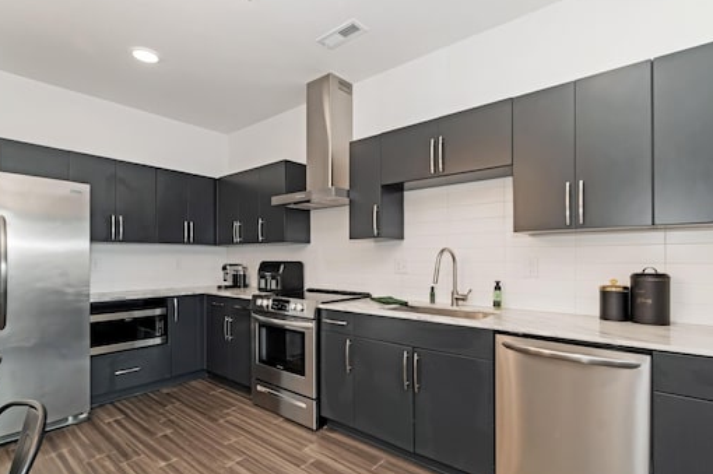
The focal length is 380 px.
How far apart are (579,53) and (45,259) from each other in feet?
12.9

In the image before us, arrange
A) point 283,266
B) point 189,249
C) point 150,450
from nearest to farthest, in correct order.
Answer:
point 150,450
point 283,266
point 189,249

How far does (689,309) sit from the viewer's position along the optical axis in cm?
194

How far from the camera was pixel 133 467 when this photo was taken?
7.59 ft

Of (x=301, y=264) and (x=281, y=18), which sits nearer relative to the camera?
(x=281, y=18)

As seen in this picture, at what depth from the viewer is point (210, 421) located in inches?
117

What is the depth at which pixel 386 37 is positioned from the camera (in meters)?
2.82

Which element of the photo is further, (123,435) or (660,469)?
(123,435)

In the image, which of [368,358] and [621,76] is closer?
[621,76]

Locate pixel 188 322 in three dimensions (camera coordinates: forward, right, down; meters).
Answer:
(3.88, -1.74, 0.89)

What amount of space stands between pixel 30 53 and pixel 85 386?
263 cm

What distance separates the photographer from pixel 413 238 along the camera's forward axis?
10.2 ft

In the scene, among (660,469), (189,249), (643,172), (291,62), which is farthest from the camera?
(189,249)

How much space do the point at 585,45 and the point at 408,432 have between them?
263 centimetres

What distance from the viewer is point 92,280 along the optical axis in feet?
12.3

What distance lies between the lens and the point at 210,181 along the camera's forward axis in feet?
14.5

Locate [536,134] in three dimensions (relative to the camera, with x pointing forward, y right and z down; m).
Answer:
(2.24, 1.06, -0.60)

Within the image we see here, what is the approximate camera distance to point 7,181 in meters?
2.70

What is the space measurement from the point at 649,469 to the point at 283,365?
95.6 inches

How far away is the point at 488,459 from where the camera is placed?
2.01m

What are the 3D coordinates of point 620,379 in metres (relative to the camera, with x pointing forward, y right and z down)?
(1.61, 1.16, 0.63)

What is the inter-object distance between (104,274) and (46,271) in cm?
102

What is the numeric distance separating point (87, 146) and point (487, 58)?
147 inches
